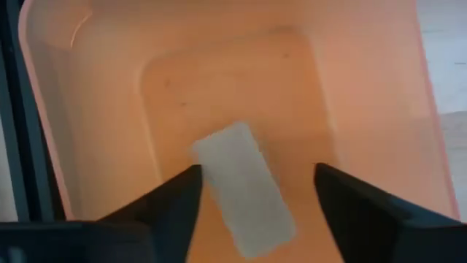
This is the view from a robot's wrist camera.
How far in the gripper's pointing direction does the pale-looking block at column 244, row 185 lie beyond the fingertips (metres)? Tell me briefly.
Answer:
Close to 0.012 m.
How far up or down in the gripper frame must the TCP shift to be aligned with the pale-looking block at column 244, row 185 (metres)? Answer in a sentence.
Answer:
Jog 0.013 m down.
